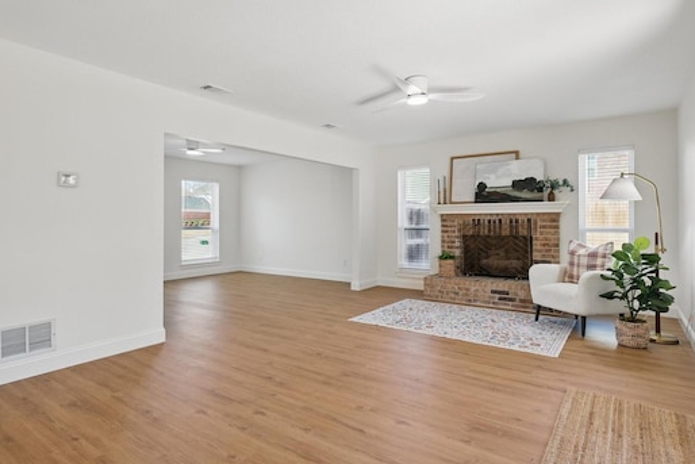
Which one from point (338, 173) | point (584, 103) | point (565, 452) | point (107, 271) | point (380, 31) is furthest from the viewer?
point (338, 173)

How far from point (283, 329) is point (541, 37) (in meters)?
3.69

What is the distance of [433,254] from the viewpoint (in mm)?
6967

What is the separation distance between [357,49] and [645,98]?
11.5 ft

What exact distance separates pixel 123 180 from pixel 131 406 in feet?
6.71

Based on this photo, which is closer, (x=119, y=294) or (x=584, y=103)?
(x=119, y=294)

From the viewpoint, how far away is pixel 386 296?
21.2ft

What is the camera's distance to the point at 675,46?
3196mm

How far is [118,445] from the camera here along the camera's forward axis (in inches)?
88.4

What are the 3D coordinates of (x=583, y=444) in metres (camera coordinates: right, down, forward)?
(1.28, 1.15, 2.25)

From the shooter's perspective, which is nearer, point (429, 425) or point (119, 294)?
point (429, 425)

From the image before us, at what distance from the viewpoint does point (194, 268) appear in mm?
8894

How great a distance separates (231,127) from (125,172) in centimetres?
137

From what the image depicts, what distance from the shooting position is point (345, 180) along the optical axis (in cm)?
825

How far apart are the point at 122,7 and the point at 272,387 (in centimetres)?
274

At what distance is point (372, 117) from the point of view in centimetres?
529

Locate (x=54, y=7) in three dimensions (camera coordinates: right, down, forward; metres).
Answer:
(-1.86, -1.43, 2.59)

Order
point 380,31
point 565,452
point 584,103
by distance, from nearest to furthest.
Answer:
1. point 565,452
2. point 380,31
3. point 584,103

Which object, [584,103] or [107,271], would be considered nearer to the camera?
[107,271]

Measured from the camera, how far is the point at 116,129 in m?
3.73

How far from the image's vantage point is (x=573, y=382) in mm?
3107

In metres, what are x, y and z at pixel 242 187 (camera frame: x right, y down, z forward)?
(-2.52, -1.08, 9.90)

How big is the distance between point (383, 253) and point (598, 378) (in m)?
4.64
